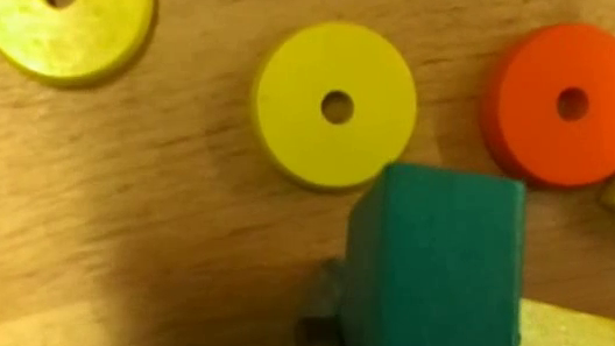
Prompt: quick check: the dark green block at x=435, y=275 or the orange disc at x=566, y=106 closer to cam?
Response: The dark green block.

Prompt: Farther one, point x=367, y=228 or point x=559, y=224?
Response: Point x=559, y=224.

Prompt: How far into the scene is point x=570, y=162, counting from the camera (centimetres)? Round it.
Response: 20 centimetres.

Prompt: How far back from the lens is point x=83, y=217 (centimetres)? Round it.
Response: 19 centimetres.

